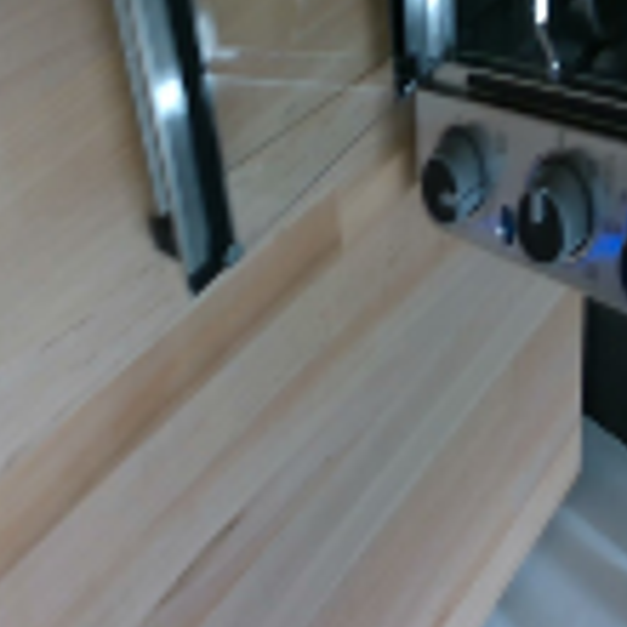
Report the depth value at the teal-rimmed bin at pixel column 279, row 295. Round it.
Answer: I can't see the teal-rimmed bin here.
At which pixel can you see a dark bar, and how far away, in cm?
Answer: column 168, row 105, 30 cm
